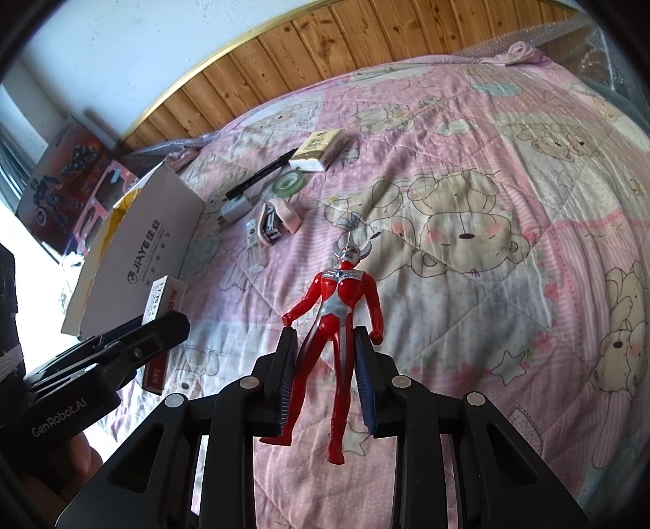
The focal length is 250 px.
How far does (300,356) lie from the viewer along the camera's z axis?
115 millimetres

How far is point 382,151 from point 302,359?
273mm

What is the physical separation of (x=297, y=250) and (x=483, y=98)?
0.390 metres

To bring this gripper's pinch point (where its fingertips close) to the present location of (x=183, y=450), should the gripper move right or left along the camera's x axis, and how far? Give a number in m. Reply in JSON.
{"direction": "left", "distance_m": 0.041}

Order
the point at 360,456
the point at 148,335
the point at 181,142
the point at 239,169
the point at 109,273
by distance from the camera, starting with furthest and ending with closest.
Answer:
the point at 181,142 → the point at 239,169 → the point at 109,273 → the point at 360,456 → the point at 148,335

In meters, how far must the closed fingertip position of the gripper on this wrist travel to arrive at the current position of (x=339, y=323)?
0.021

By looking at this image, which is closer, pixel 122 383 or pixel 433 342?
pixel 122 383

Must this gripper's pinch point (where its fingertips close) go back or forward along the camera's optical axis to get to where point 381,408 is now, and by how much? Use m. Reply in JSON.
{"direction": "back", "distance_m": 0.058}

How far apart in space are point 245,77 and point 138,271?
550 millimetres

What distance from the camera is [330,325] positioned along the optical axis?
11.3cm

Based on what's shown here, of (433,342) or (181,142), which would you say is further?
(181,142)

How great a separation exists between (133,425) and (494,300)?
17.86 inches

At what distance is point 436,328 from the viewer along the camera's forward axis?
0.166m

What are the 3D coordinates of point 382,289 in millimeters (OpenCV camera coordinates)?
(50, 16, 199)

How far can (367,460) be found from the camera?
0.447 feet

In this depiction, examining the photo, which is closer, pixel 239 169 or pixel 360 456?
pixel 360 456

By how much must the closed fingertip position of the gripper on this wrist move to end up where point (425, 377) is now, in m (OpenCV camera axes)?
(0.071, 0.038, 0.023)

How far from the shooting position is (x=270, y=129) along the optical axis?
1.591 ft

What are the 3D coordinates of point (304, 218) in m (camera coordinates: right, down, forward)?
(-0.020, -0.059, 0.281)

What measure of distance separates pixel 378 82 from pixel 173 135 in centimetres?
65.4

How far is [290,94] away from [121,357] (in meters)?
0.660

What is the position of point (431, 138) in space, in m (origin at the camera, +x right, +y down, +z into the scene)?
(0.141, -0.169, 0.268)

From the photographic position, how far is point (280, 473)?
0.492 ft

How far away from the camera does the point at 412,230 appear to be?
21.5cm

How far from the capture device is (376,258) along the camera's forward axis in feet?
0.709

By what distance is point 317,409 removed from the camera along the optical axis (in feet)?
0.562

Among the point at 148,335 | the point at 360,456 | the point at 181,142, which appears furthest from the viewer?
the point at 181,142
